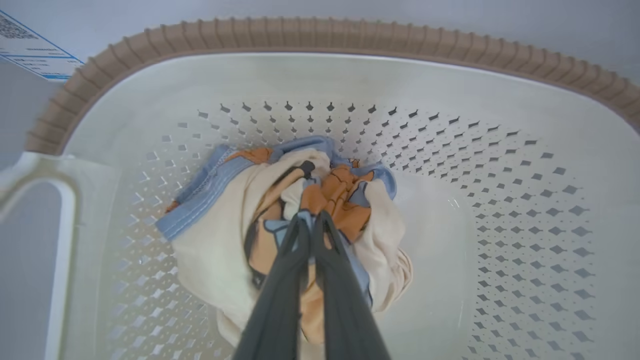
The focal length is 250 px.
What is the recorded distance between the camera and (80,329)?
106 millimetres

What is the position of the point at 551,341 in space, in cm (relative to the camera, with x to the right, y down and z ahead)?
(14.6, 10.4, 14.3)

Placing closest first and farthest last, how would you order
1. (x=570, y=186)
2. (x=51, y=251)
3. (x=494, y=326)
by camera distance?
(x=51, y=251) → (x=570, y=186) → (x=494, y=326)

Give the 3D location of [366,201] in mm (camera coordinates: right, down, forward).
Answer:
(26, 15, 133)

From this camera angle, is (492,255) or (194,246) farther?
(492,255)

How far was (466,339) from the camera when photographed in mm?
200

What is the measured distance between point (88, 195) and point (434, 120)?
17.9 cm

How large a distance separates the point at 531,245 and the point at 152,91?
24.4 centimetres

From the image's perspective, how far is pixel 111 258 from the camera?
0.122 m

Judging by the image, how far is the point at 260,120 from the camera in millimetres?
142

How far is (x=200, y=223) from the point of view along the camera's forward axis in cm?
12.4

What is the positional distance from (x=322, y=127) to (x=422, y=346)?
0.650 ft

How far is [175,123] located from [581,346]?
258 mm

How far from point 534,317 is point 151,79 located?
26.3cm

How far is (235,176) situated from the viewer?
13.4 centimetres

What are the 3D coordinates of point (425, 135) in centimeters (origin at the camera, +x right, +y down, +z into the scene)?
(6.7, -2.5, 15.3)

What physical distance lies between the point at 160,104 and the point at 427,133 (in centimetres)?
14.9

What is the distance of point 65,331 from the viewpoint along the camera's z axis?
0.327 ft

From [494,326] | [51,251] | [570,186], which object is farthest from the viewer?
[494,326]

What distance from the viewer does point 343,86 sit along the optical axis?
11.4 cm

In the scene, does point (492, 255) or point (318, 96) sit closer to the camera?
point (318, 96)

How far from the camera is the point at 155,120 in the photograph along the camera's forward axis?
11.9 cm

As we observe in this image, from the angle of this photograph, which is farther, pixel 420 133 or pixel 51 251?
pixel 420 133
